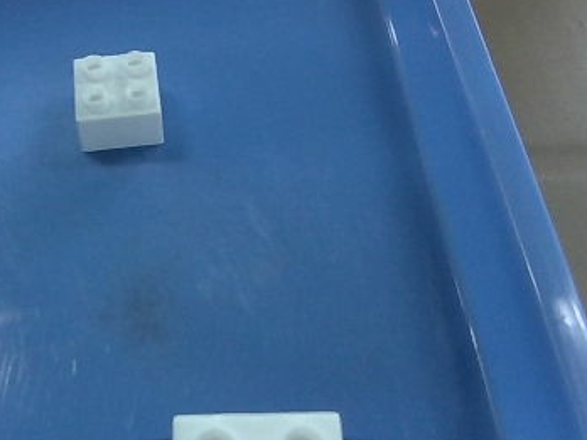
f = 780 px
<question>need distance the spot at pixel (355, 260) to the spot at pixel (339, 257)
Measure in centimeters.</question>
<answer>0.5 cm</answer>
<question>How far is the spot at pixel (474, 167) from me, looking through this camera (centimeters)?</question>
<answer>28.3 cm</answer>
<question>Out of the spot at pixel (350, 90) and the spot at pixel (339, 257), which is closer in?</question>
<answer>The spot at pixel (339, 257)</answer>
<question>Work out how far the spot at pixel (355, 260) is from the camera's viewpoint. Measure in centimeters.</question>
<answer>28.4 cm</answer>
<question>how much behind the spot at pixel (12, 309) is the spot at pixel (31, 101)
Measure in centimeters.</question>
<answer>5.1 cm</answer>
